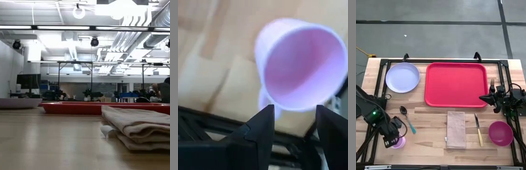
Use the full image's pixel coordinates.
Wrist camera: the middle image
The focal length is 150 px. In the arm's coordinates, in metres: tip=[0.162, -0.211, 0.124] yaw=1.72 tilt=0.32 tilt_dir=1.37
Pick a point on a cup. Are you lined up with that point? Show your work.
Cup: pixel (301, 63)
Where the gripper would land: (263, 60)
Offset right in the picture ≈ 0.056 m
Offset up in the picture ≈ -0.006 m
Picture right, in the arm's axes = (cos(yaw), sin(yaw)) = (cos(1.72), sin(1.72)) = (-0.149, 0.989)
Picture up, in the arm's axes = (-sin(yaw), cos(yaw)) = (-0.989, -0.149)
Move = offset right · picture right + offset up · picture up = 0.056 · (-0.149, 0.989) + (-0.006) · (-0.989, -0.149) = (-0.002, 0.056) m
Target = tip + move = (0.162, -0.211) + (-0.002, 0.056) = (0.160, -0.155) m
Distance to move = √((-0.002)² + 0.056²) = 0.056 m
Lined up (within 0.02 m)? 0.056 ≥ 0.02, so no
